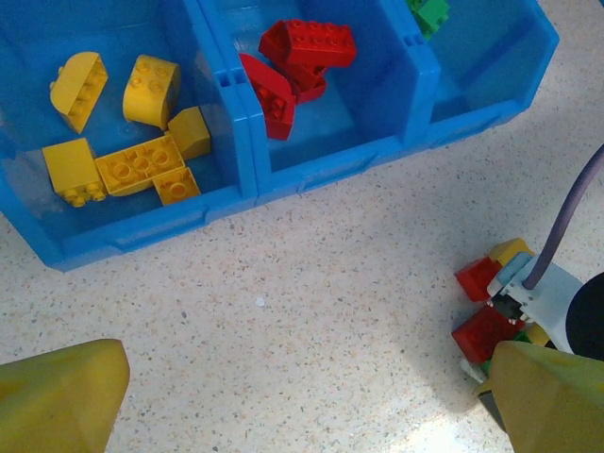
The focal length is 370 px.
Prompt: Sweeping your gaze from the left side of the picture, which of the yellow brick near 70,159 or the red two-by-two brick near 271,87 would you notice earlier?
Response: The yellow brick

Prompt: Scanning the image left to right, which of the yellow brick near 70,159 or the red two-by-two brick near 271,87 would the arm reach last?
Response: The red two-by-two brick

